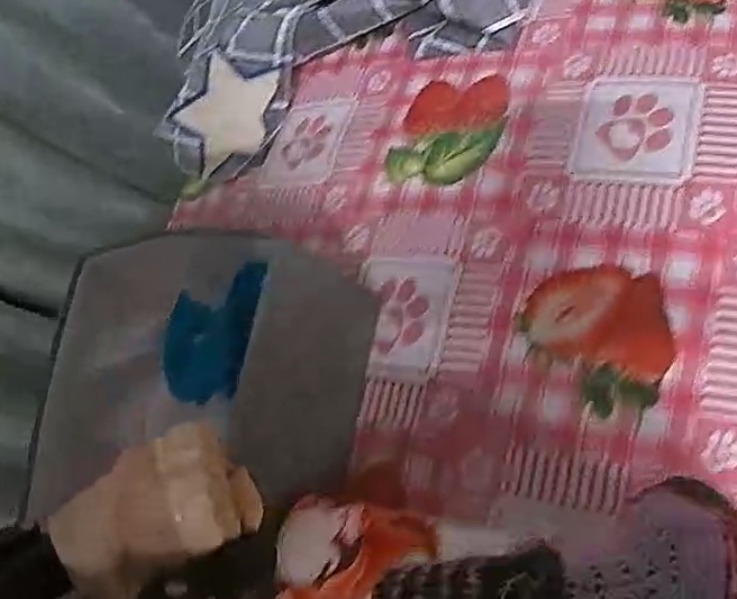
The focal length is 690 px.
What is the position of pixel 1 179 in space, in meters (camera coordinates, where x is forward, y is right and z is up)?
(0.815, -0.490, 0.178)

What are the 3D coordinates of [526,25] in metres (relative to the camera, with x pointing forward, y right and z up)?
(0.437, 0.094, 0.189)

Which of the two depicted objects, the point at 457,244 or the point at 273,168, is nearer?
the point at 457,244

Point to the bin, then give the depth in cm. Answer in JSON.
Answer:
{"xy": [293, 346], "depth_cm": 35.0}

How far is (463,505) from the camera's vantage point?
340 mm

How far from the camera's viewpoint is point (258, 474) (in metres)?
0.33

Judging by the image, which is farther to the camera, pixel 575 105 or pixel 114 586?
pixel 575 105

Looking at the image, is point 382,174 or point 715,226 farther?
point 382,174

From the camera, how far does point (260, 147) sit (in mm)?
534

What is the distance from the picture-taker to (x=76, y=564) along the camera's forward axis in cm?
19.4

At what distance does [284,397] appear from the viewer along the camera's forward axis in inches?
13.58

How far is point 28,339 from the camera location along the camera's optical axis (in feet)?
2.74

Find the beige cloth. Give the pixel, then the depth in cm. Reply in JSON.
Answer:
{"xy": [170, 504], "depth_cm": 19.9}

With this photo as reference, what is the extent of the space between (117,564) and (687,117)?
343 mm

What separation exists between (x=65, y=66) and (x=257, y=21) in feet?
1.70

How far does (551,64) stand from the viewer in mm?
412

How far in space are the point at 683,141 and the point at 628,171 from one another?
3.5 cm

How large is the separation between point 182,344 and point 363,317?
0.13 meters

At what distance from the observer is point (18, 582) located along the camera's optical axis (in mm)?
194
